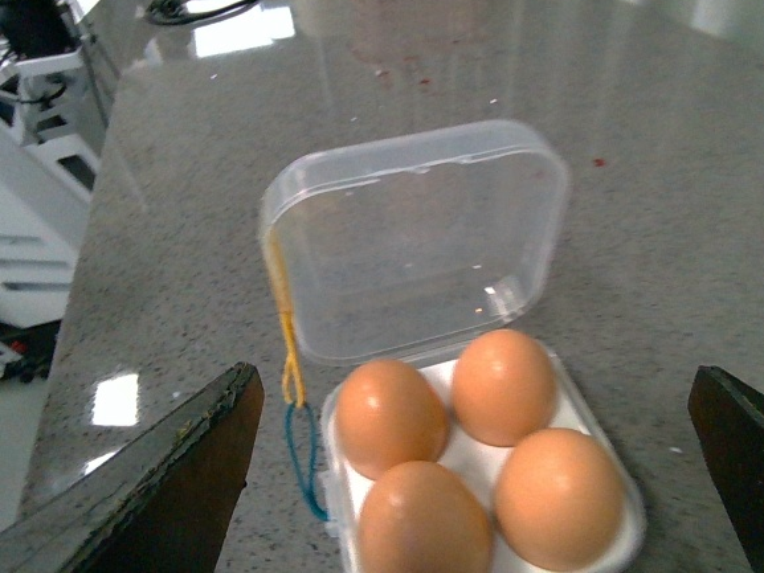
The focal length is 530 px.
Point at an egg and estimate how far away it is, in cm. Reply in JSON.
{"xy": [421, 520], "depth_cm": 15.5}
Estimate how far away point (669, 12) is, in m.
0.677
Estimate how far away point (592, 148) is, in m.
0.434
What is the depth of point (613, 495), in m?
0.162
